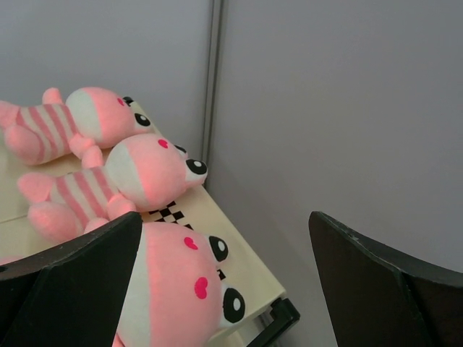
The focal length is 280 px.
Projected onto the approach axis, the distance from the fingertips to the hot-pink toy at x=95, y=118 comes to two hundred thirty millimetres.
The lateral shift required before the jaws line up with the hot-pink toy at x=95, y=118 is one hundred eighty-two millimetres to the left.
